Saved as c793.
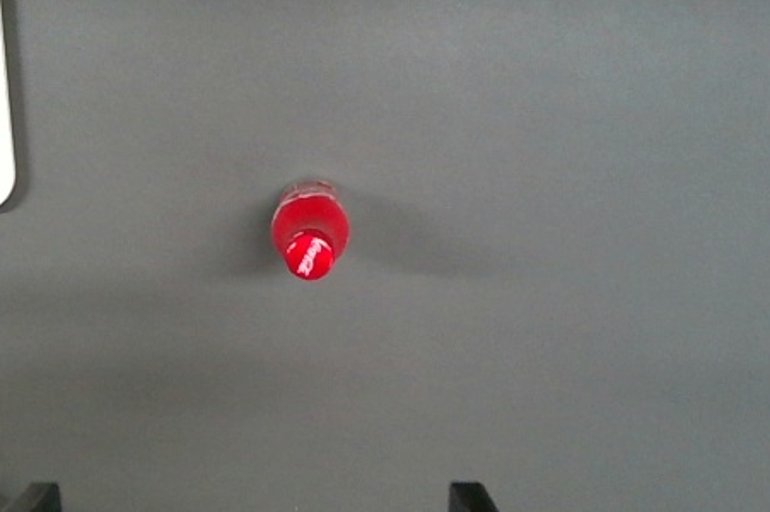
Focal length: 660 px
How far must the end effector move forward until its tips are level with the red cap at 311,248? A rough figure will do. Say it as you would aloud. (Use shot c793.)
Twenty-three centimetres.
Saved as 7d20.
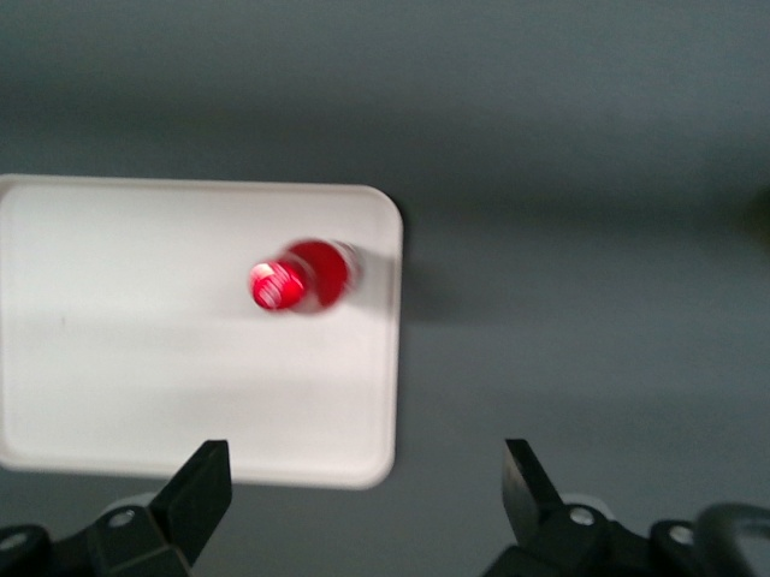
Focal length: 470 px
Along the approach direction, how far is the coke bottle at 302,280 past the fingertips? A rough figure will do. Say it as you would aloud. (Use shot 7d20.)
Nine centimetres.
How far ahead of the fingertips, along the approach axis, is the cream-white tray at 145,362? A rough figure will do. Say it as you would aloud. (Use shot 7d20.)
Twenty-six centimetres.
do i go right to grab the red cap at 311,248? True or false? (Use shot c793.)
True.
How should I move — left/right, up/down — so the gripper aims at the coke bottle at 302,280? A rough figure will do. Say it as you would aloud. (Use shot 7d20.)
Four centimetres left; five centimetres up.
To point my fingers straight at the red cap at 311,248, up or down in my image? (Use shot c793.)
Up.
